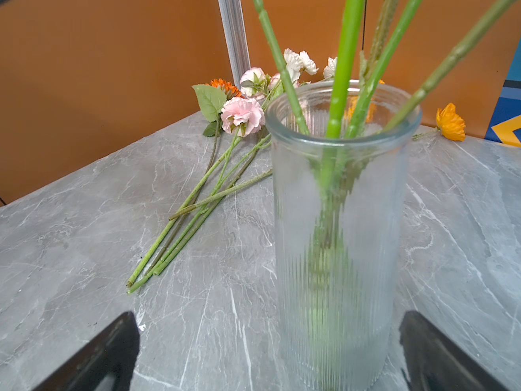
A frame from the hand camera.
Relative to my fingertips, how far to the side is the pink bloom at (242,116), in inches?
1.6in left
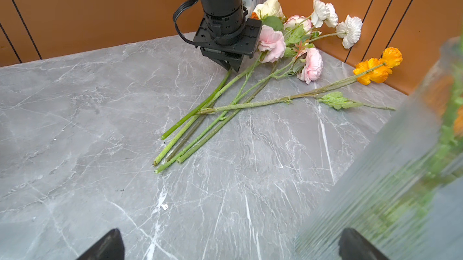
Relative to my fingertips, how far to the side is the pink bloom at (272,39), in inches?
3.3in right
